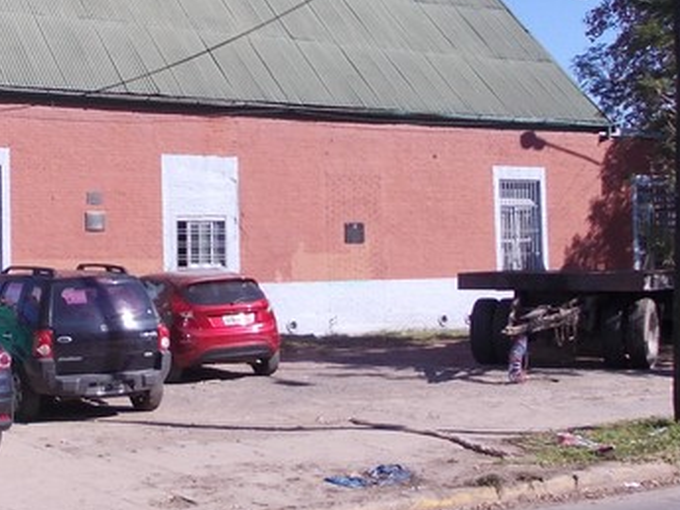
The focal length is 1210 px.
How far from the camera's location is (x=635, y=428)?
12.3m

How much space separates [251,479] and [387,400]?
4725 mm

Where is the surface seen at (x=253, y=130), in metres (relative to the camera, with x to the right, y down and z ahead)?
(-1.66, -2.38, 23.19)

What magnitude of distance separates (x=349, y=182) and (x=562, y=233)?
5997mm

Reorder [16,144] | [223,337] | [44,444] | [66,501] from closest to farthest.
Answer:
[66,501] < [44,444] < [223,337] < [16,144]

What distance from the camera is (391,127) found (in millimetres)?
25162

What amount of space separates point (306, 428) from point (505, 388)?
4061 mm

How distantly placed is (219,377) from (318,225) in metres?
7.70

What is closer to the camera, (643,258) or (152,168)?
(152,168)

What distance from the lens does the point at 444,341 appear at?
75.8 feet

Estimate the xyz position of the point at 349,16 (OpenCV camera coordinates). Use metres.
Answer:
(0.22, -5.39, 27.41)

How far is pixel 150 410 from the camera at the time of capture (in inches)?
531

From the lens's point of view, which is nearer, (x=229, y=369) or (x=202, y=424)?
(x=202, y=424)

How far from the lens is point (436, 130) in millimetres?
25853

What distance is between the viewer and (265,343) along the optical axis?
16.6 metres

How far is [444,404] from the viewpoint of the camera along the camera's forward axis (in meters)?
14.2

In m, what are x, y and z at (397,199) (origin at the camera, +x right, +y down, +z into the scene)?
(1.15, -1.14, 25.29)

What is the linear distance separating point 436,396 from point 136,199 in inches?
347

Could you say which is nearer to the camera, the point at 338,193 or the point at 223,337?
the point at 223,337

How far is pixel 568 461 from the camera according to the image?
10.7 metres

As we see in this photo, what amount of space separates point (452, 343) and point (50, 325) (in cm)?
1152

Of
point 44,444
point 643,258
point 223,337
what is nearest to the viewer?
point 44,444

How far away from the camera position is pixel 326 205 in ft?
79.5
